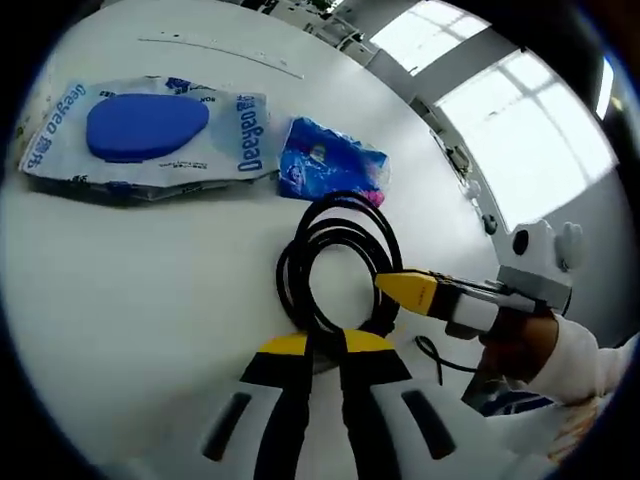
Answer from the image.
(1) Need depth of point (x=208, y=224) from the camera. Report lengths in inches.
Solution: 4.5 in.
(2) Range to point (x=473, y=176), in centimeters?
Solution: 171.9 cm.
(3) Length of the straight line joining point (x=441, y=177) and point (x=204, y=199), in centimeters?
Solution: 69.4 cm.
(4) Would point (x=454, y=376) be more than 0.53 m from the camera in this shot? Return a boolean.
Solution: False
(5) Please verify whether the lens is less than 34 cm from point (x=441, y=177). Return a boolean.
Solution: False
